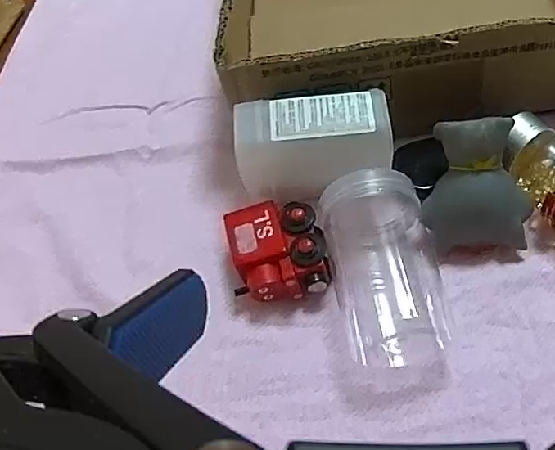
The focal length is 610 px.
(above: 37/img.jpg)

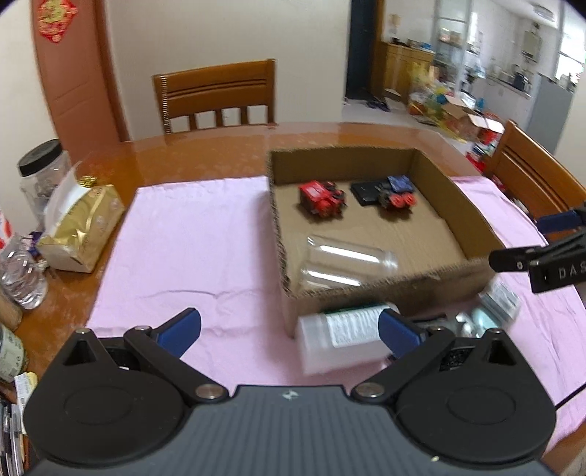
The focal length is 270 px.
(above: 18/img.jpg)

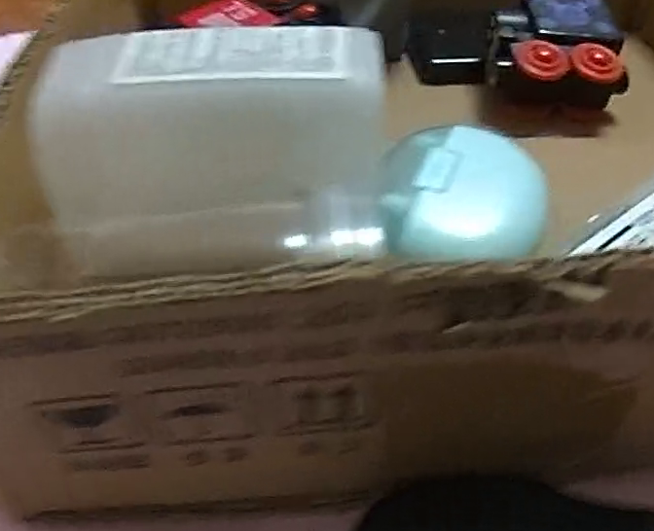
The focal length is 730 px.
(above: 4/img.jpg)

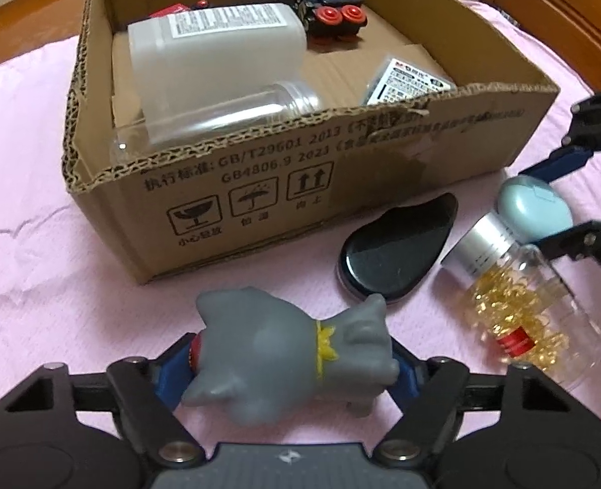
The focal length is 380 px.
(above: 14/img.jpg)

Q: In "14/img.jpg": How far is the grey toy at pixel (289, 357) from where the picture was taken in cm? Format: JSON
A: {"answer_cm": 12}
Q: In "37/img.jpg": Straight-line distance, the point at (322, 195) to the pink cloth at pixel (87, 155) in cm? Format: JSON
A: {"answer_cm": 19}
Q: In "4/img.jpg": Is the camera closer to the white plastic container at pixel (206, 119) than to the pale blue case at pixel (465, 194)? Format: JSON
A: {"answer": true}
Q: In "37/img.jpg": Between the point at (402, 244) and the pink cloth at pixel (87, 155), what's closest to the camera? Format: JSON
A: {"answer": "point at (402, 244)"}
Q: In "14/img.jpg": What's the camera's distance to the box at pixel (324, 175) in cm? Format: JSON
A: {"answer_cm": 15}
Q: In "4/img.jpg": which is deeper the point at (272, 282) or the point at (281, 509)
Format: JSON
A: {"answer": "point at (281, 509)"}
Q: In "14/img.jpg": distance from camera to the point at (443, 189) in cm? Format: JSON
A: {"answer_cm": 21}
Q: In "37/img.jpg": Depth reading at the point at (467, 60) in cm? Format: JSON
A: {"answer_cm": 33}
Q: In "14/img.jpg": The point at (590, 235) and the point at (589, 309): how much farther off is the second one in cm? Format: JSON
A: {"answer_cm": 3}
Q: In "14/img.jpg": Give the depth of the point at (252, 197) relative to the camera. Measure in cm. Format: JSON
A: {"answer_cm": 15}
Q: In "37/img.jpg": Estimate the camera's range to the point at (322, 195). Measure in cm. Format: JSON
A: {"answer_cm": 32}
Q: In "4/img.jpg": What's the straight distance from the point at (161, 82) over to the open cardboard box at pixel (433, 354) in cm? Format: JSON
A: {"answer_cm": 9}
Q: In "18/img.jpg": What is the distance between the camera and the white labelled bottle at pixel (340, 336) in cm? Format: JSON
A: {"answer_cm": 19}
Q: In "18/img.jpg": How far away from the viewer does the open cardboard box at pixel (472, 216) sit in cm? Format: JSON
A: {"answer_cm": 29}
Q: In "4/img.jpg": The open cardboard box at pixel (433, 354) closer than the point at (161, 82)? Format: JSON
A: {"answer": true}
